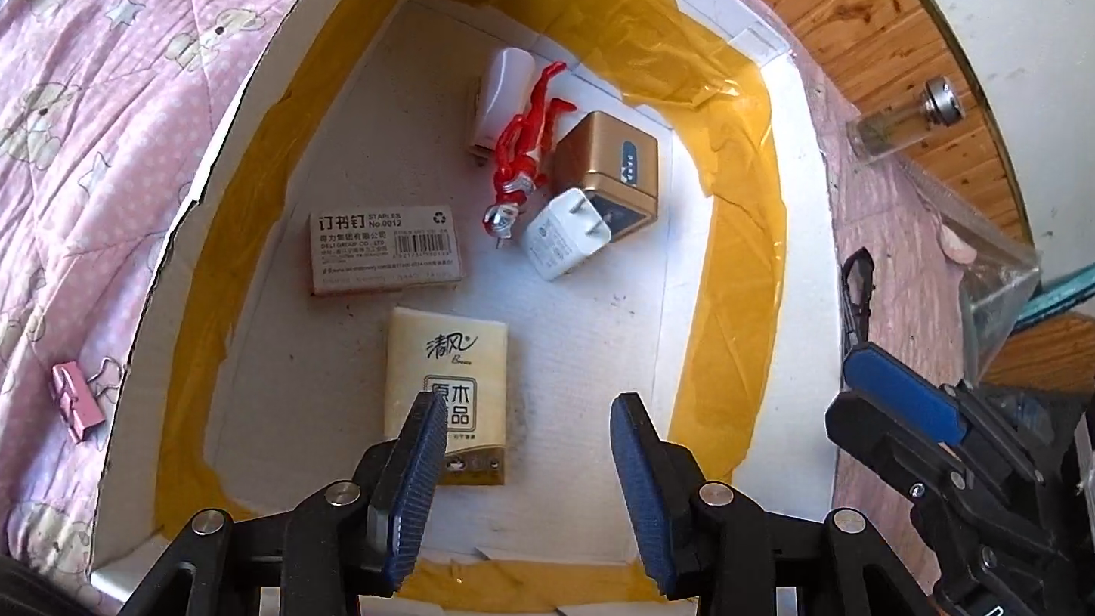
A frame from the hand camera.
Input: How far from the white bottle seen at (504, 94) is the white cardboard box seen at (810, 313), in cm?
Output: Close to 18 centimeters.
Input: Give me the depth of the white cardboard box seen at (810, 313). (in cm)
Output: About 18 centimeters from the camera.
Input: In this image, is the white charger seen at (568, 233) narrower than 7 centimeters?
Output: yes
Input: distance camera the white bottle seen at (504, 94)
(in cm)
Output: About 23 centimeters from the camera.
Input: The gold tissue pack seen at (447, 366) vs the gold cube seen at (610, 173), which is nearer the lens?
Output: The gold tissue pack, I think.
